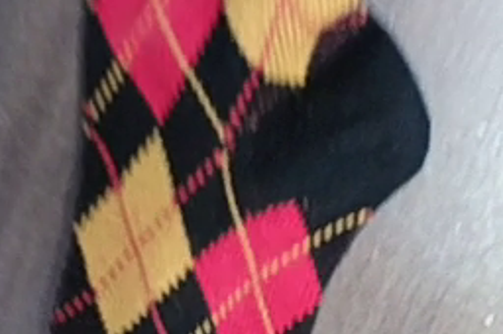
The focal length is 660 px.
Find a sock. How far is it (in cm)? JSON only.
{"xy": [256, 118], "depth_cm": 16.6}
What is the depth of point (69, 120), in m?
0.185
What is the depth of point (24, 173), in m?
0.190
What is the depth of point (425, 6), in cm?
16.4
